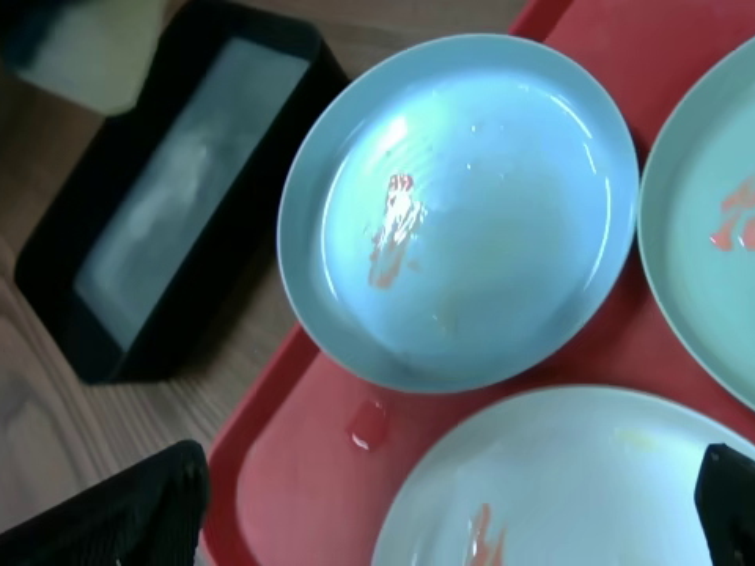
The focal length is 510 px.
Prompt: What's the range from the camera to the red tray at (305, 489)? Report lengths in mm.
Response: 266 millimetres or so.

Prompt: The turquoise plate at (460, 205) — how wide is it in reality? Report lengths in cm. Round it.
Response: roughly 18 centimetres

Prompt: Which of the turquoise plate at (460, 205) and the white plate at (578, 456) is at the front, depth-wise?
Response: It's the white plate.

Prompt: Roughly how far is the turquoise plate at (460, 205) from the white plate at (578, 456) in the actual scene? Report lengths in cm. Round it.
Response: Just about 13 centimetres.

